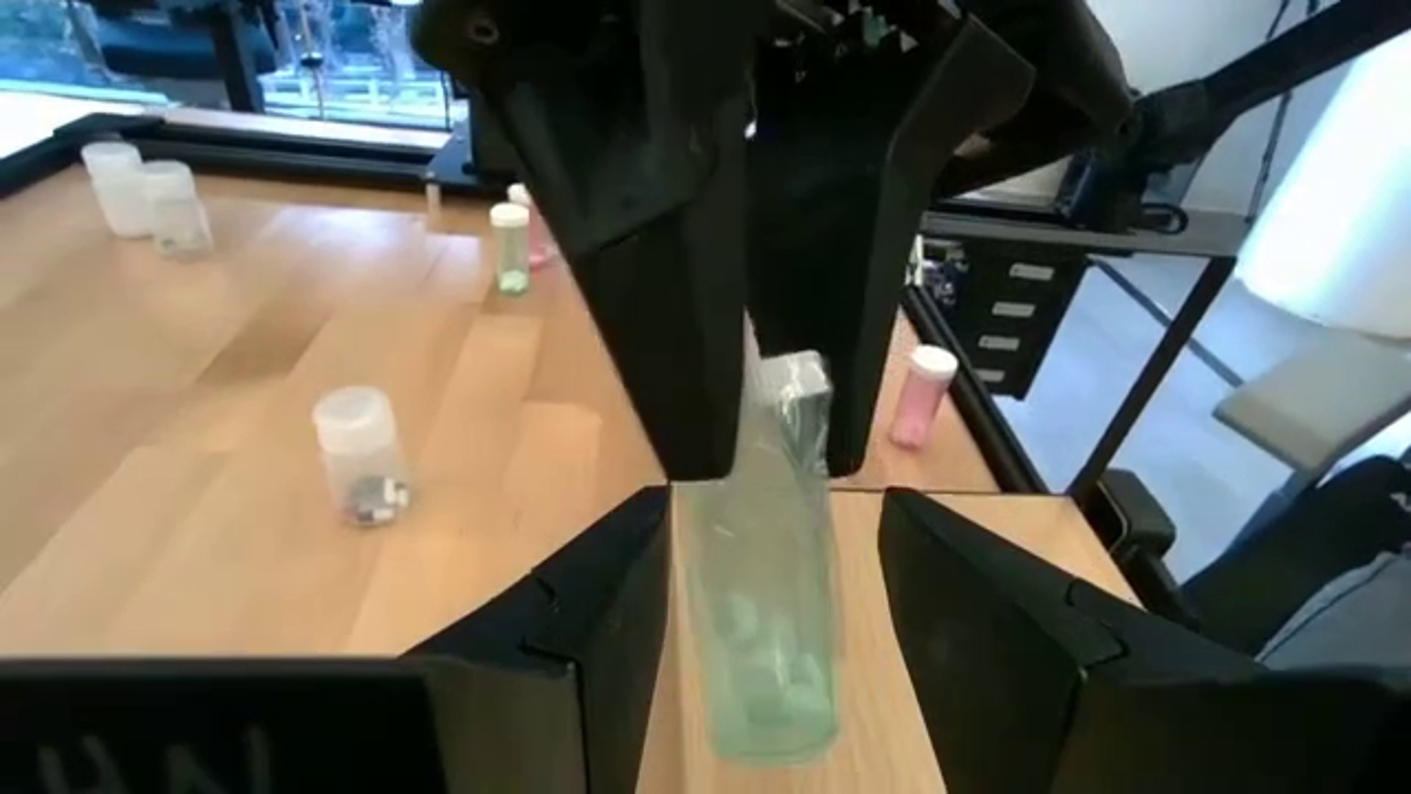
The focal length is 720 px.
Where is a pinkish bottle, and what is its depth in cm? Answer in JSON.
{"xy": [933, 362], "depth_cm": 41.1}
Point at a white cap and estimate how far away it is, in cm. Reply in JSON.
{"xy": [508, 212], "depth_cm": 51.0}
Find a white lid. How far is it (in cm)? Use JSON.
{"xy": [356, 422], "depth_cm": 31.3}
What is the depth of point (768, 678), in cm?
11.2
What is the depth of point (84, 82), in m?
2.71
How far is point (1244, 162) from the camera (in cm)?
323.7
